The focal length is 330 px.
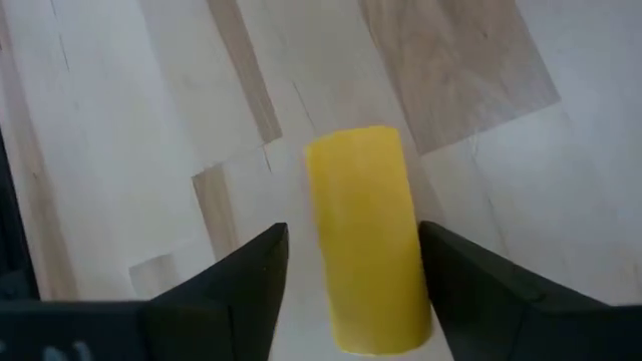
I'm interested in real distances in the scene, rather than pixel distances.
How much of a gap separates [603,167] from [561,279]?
34 millimetres

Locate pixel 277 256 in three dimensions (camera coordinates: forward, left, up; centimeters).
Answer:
(8.7, 1.3, -2.0)

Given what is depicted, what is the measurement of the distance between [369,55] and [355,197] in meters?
0.053

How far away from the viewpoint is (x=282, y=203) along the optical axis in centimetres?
11.9

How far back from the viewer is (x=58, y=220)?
0.494ft

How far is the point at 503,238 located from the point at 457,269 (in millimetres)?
27

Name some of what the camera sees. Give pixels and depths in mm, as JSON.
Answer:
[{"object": "cylinder", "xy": [366, 236], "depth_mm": 86}]

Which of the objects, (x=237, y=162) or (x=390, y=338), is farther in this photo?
(x=237, y=162)

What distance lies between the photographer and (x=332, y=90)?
11.3 cm

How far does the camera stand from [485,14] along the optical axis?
3.92 inches

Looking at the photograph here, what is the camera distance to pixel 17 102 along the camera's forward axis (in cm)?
15.8

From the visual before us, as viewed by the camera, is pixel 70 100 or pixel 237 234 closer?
pixel 237 234

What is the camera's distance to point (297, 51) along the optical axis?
0.383 feet

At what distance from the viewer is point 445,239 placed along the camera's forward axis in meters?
0.090

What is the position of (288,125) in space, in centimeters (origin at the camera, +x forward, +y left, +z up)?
(11.8, 1.4, 2.1)

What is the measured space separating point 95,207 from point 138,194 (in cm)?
2.5

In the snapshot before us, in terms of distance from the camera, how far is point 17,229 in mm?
155

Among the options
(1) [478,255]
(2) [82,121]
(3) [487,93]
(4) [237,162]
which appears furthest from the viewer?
(2) [82,121]
